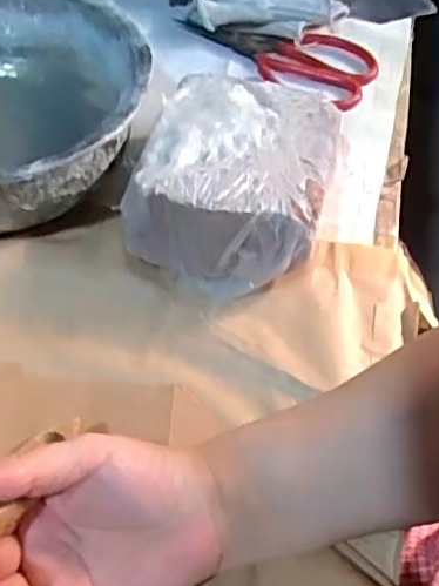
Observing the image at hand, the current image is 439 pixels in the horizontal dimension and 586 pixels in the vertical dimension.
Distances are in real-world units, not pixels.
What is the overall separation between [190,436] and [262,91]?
0.252 meters

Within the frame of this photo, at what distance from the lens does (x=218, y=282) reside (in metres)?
0.447

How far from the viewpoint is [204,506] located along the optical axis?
1.005ft

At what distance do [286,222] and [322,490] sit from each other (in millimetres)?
165

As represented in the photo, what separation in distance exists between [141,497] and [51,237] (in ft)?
0.753

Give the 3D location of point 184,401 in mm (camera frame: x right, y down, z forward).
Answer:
(-19, 61, 386)

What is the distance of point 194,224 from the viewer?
42.1cm

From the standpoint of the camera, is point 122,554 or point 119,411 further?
point 119,411

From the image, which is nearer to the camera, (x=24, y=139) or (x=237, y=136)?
(x=237, y=136)

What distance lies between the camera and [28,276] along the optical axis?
0.443 metres

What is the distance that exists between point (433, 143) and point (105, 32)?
1208 millimetres

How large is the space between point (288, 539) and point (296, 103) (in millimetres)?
295

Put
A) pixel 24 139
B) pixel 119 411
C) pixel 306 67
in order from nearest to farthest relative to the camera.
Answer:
pixel 119 411, pixel 24 139, pixel 306 67

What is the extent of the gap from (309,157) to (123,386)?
0.183m

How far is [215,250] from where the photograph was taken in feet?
1.413

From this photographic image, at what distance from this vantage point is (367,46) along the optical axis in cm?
64.4

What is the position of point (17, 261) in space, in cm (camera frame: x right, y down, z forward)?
(-12.7, -1.8, 45.2)

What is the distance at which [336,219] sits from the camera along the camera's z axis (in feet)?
1.650

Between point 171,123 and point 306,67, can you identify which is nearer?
point 171,123

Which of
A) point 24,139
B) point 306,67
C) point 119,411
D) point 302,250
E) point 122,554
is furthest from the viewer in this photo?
point 306,67

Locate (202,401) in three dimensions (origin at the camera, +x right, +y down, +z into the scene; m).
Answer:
(-0.009, 0.061, 0.390)

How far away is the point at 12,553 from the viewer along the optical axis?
0.298m

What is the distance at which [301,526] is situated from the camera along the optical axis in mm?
314
